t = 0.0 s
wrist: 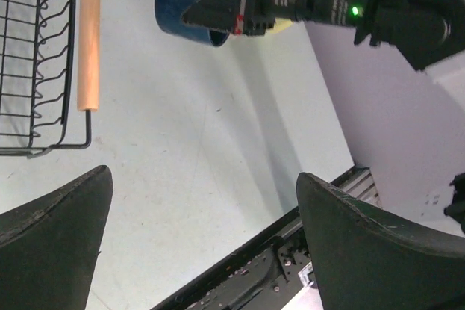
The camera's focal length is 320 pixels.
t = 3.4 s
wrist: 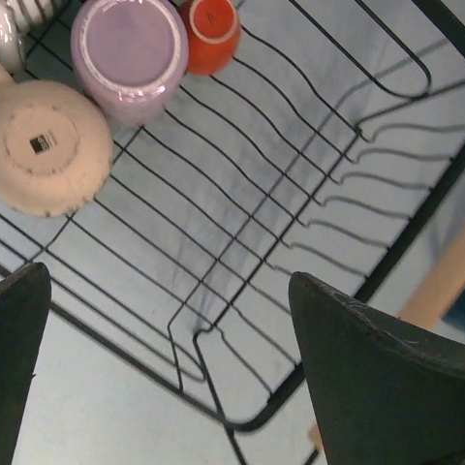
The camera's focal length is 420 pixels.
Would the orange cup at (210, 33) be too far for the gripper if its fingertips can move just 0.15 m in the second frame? yes
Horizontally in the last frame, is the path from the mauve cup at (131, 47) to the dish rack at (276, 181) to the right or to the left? right
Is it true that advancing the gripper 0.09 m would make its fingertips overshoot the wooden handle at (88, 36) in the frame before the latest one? no
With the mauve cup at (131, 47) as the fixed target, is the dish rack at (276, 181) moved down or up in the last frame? up
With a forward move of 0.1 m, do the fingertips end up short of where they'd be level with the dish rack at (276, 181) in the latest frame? yes
